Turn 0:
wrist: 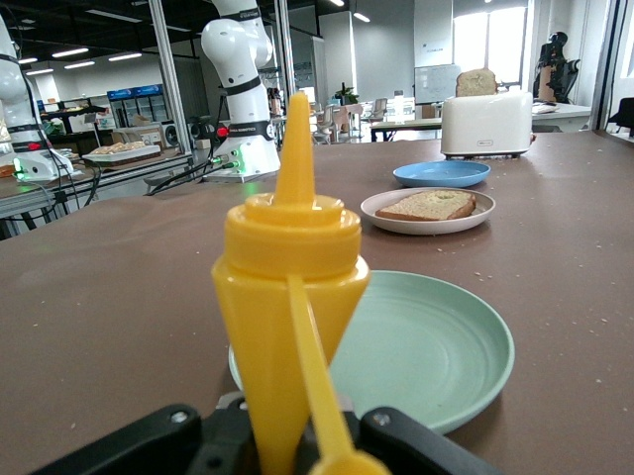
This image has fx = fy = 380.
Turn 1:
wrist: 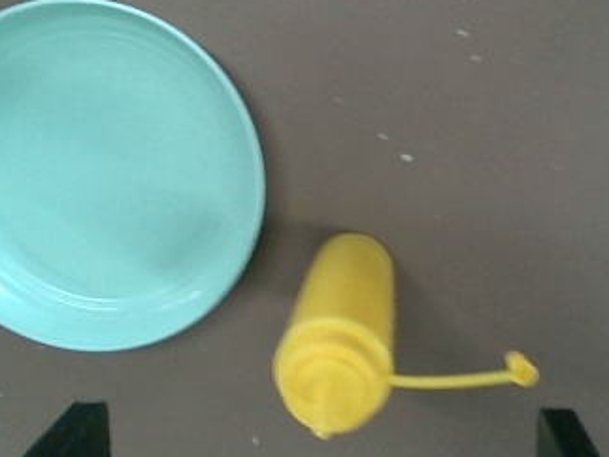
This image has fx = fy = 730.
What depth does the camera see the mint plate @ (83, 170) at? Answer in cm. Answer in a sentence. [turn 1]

It's roughly 43.3 cm from the lens.

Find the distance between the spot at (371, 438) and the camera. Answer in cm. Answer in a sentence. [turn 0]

I'd estimate 10.5 cm.

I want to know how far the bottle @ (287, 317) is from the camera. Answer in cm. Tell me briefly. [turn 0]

Looks like 9.1 cm.

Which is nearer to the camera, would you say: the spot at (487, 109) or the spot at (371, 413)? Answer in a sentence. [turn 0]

The spot at (371, 413) sits closer.

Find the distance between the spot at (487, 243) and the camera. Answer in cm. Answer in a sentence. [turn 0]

I'd say 47.9 cm.

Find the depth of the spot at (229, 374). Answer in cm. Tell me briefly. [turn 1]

About 46.3 cm from the camera.

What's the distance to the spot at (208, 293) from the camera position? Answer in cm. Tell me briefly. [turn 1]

42.9 cm, roughly.

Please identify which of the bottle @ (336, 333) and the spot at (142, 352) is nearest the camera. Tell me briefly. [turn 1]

Should be the bottle @ (336, 333).

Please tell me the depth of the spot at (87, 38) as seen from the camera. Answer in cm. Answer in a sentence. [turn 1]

The spot at (87, 38) sits about 40.7 cm away.

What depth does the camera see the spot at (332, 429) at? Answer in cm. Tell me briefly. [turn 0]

7.8 cm, roughly.

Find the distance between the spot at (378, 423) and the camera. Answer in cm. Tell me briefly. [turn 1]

Roughly 46.0 cm.

